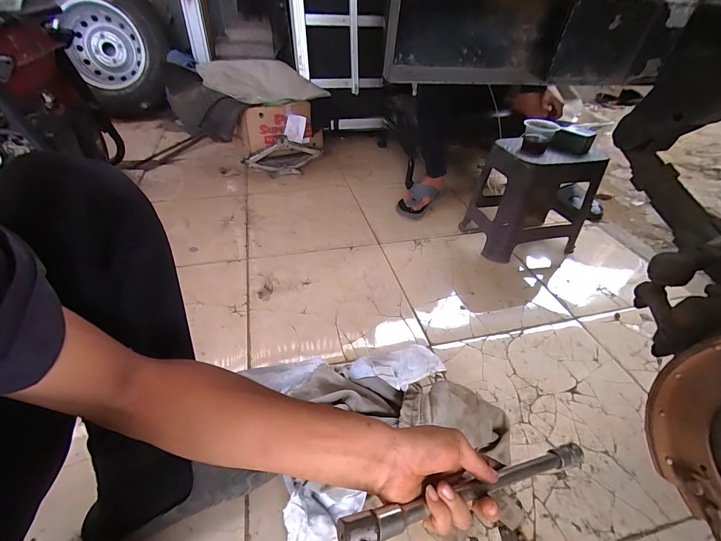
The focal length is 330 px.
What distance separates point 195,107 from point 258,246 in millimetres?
652

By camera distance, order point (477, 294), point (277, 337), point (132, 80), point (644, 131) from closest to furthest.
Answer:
1. point (644, 131)
2. point (277, 337)
3. point (477, 294)
4. point (132, 80)

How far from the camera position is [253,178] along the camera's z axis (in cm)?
133.7

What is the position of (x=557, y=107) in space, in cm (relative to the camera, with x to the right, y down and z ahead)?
(61.3, -50.7, 104.5)

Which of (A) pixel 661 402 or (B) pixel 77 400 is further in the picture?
(A) pixel 661 402

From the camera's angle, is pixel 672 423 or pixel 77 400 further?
pixel 672 423

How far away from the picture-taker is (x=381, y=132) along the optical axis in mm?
1591

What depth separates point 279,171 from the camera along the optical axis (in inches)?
53.76

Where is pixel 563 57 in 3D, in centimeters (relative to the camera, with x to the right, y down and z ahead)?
(25.3, -26.6, 41.9)

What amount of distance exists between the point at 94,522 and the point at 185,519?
112 millimetres

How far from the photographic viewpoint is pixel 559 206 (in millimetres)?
1054

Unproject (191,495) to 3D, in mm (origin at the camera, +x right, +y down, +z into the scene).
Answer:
(-238, 317, 468)

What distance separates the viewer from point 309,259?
3.235ft

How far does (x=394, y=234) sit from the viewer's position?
3.621 feet

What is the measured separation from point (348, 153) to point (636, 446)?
1.436 m

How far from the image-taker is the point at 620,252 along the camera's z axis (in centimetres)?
107.7

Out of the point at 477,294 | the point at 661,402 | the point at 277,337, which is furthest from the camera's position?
the point at 477,294

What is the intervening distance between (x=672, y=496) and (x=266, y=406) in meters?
0.677

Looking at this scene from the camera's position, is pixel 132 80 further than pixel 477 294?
Yes

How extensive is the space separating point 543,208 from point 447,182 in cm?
35.6

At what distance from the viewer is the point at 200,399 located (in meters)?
0.313

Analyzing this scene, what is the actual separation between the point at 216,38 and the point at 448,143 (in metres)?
1.241

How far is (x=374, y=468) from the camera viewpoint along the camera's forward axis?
11.51 inches
